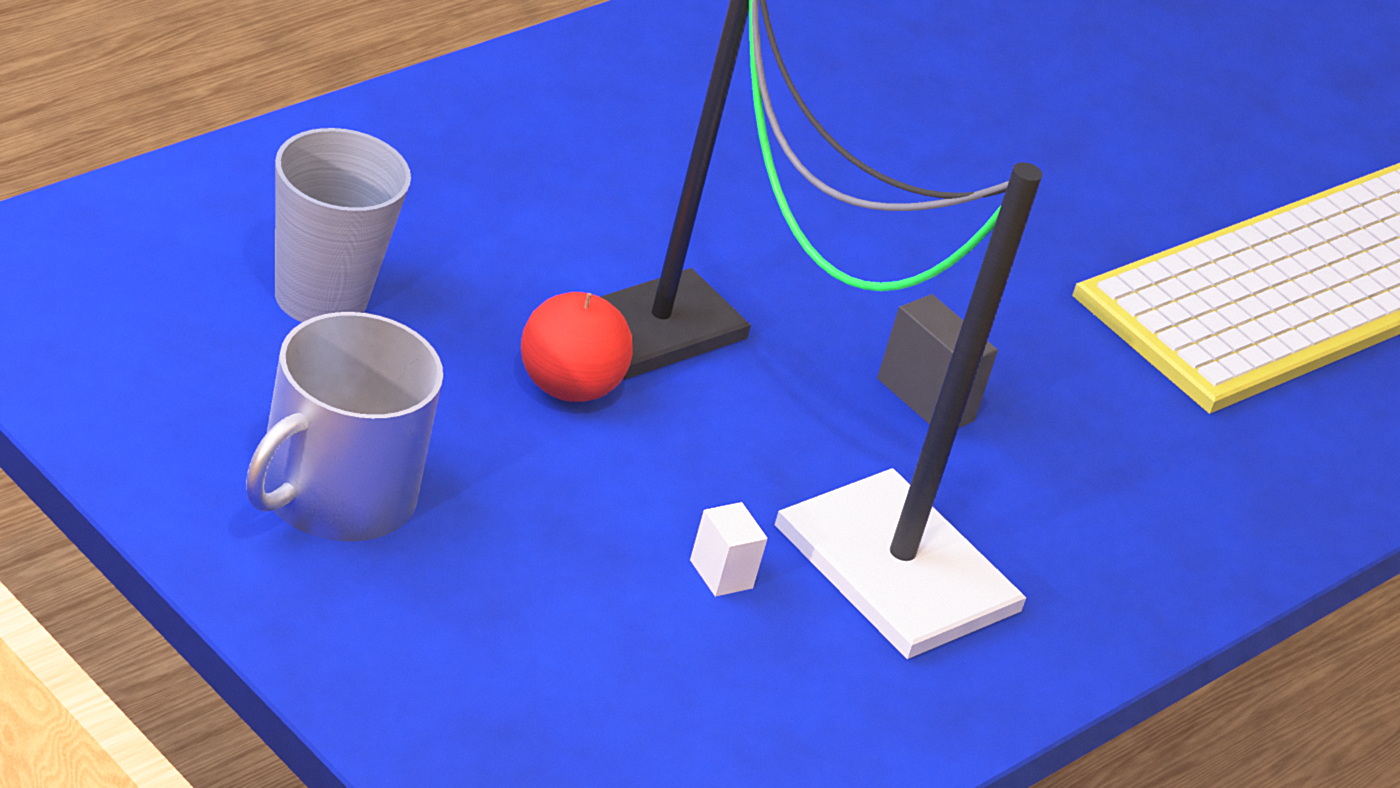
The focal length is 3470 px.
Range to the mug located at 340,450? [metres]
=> 1.91 m
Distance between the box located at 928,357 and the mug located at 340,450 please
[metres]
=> 0.40 m
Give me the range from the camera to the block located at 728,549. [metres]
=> 1.96 m
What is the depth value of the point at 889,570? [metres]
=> 2.01 m
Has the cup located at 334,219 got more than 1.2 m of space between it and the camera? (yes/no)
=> yes
